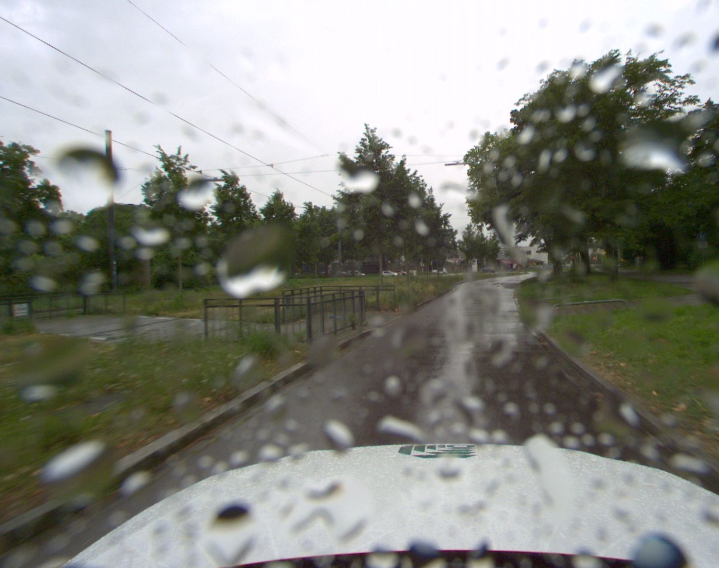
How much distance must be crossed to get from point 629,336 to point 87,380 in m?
8.10

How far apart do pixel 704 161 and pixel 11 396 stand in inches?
1000

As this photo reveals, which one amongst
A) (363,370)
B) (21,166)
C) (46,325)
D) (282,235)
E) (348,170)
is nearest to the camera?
(363,370)

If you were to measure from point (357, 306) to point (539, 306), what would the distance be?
7.65 meters

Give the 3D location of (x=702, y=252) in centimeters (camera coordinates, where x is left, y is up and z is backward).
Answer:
(-2404, 212, -2904)

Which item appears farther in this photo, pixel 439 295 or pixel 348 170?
pixel 439 295

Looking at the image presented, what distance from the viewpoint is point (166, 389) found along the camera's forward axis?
5.73 metres

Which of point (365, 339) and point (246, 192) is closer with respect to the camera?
point (365, 339)

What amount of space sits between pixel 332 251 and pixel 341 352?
6984 cm

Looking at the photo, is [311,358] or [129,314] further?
[129,314]

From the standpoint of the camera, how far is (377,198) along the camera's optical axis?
64.2 feet

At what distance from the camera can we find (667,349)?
651cm

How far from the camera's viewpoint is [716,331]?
23.0ft

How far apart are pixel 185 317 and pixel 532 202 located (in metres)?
16.7

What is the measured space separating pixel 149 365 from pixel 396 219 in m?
14.4

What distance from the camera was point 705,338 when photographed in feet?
21.2

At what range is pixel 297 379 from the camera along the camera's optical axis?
705cm

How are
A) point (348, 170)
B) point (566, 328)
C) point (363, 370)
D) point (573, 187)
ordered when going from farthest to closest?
point (573, 187)
point (348, 170)
point (566, 328)
point (363, 370)

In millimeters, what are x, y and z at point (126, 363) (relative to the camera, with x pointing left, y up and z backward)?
(3112, -1071, -7030)

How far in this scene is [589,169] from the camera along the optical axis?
68.6ft

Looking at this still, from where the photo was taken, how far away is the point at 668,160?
21.4 metres

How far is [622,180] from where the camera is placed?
21797 millimetres

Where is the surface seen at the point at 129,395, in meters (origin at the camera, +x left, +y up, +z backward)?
(2.35, -1.15, -5.38)
